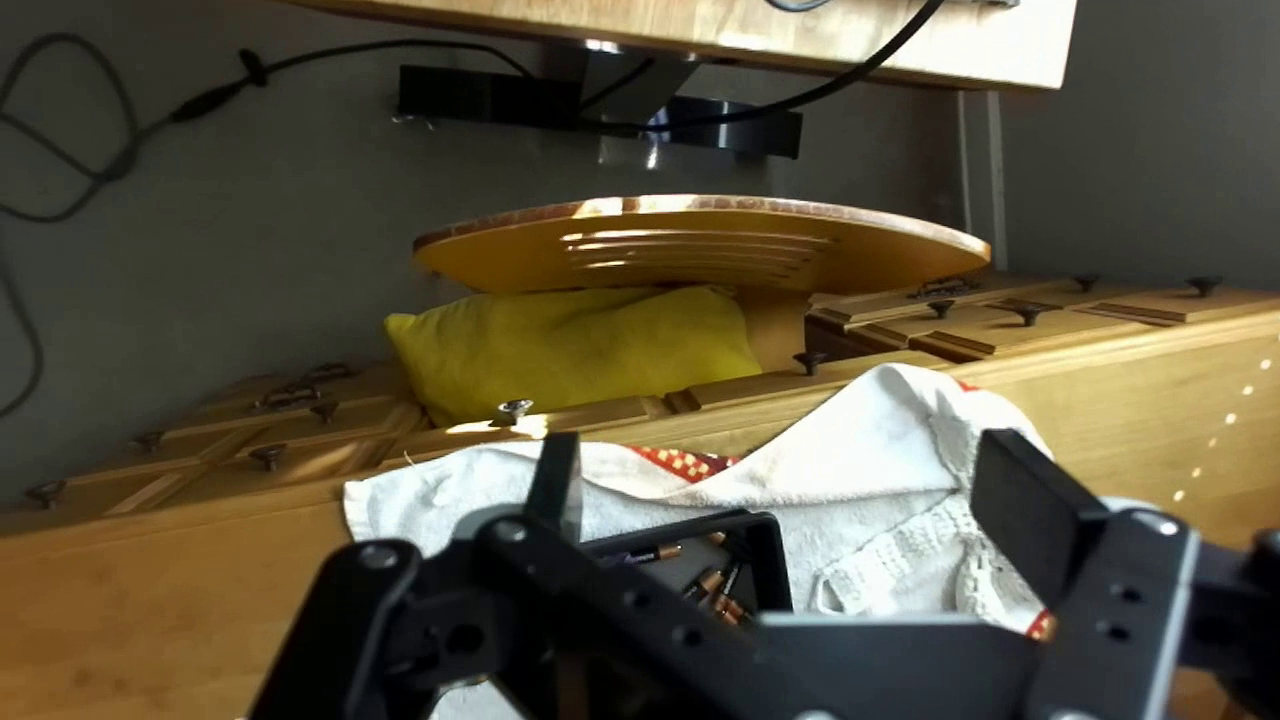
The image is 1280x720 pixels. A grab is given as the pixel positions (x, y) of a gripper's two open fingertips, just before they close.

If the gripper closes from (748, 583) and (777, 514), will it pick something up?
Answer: No

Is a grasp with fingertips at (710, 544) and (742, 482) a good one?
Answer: Yes

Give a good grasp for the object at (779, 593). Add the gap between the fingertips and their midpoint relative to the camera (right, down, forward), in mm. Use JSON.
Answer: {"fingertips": [[704, 544], [737, 482]], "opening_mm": 54, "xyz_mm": [59, 112, 553]}

